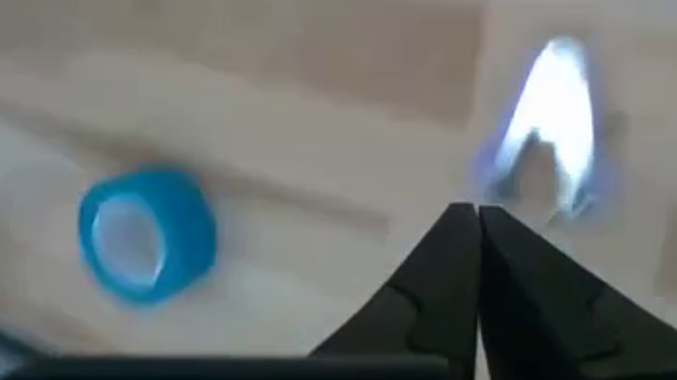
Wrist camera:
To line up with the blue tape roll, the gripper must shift left.
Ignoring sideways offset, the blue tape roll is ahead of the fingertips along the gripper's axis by 146 mm.
